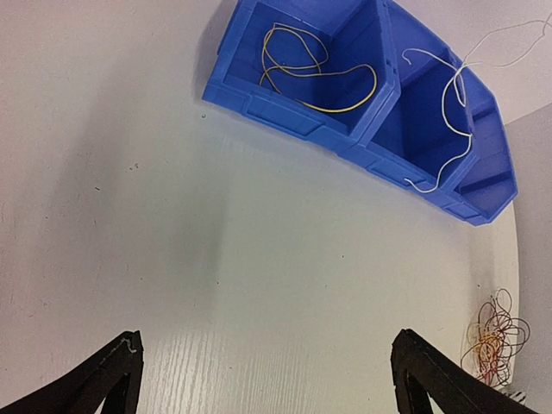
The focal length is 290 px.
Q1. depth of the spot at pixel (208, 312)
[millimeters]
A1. That's 234 mm.

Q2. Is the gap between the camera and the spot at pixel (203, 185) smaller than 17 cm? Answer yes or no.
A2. no

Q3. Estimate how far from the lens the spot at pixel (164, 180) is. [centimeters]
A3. 24.7 cm or so.

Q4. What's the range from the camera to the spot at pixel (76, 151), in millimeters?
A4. Maybe 219 mm.

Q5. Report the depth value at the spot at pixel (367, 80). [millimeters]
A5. It's 265 mm away.

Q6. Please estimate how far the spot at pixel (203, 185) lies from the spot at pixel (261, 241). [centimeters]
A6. It comes to 7.5 cm.

